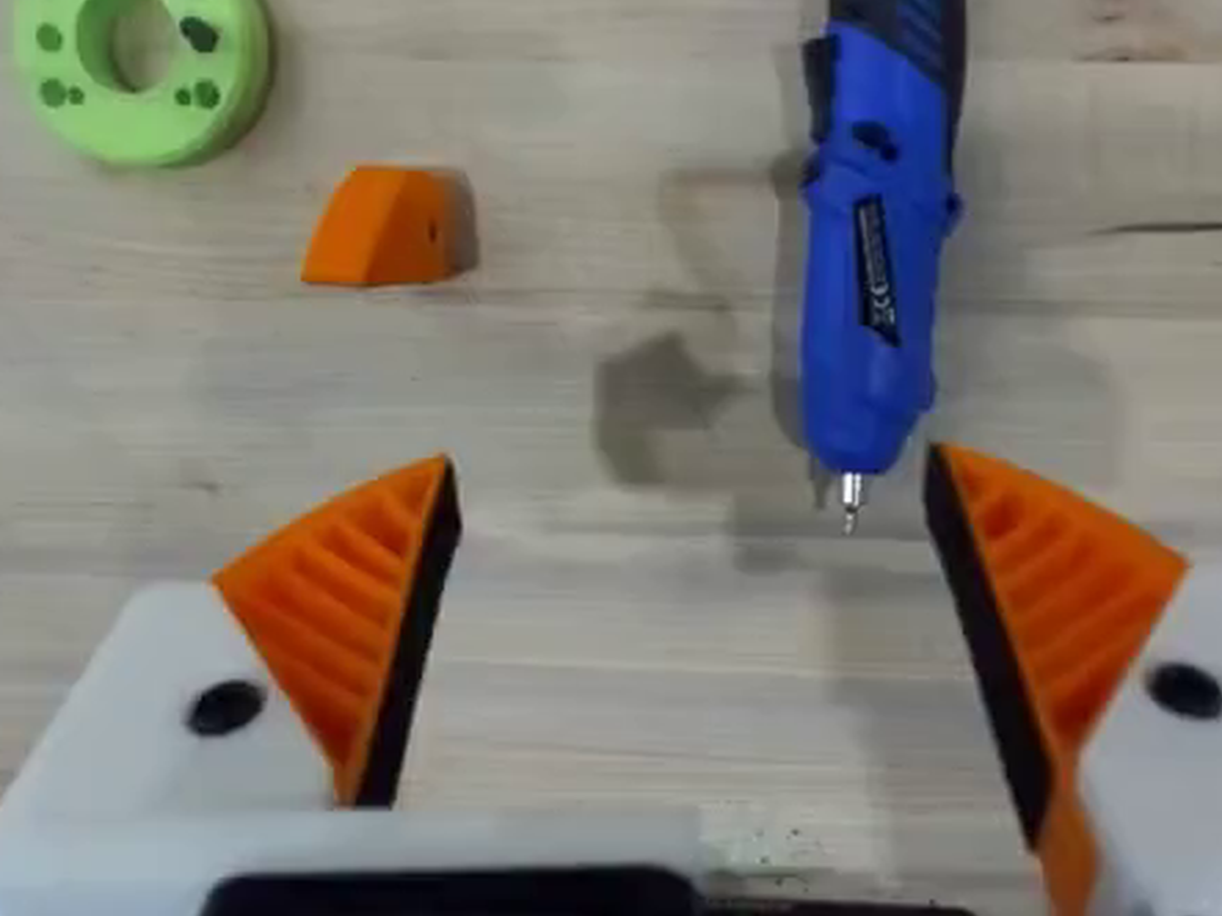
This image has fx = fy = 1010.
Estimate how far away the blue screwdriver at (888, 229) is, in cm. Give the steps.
True size ≈ 4.9 cm
Edges: (810, 229), (954, 230)
Apparent size = √((954 − 810)² + (230 − 229)²) = 144 px
Distance = focal length × true size / apparent size = 1010 × 4.9 / 144 = 34.4 cm
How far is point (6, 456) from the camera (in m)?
0.410
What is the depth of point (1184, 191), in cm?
36.8
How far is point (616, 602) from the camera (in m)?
0.406
